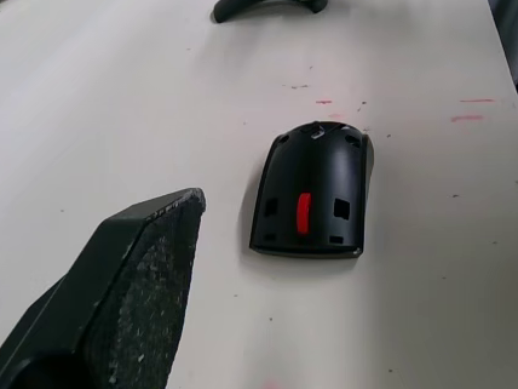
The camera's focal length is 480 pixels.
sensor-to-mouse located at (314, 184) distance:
240 mm
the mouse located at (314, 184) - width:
57 mm
